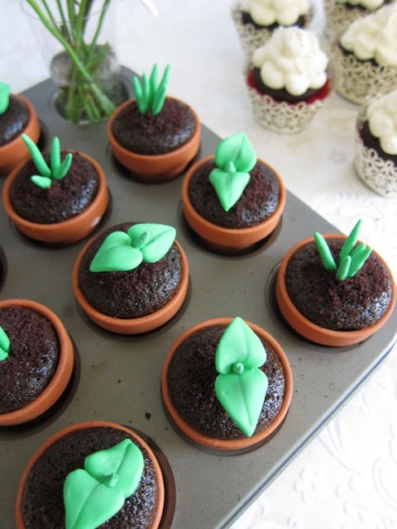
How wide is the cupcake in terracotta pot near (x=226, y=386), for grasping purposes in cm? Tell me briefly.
Close to 6.9 cm.
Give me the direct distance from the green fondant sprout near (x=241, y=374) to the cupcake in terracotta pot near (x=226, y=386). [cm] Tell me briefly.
About 1.0 cm.
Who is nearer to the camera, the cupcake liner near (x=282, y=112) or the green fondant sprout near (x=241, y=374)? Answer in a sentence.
The green fondant sprout is closer to the camera.
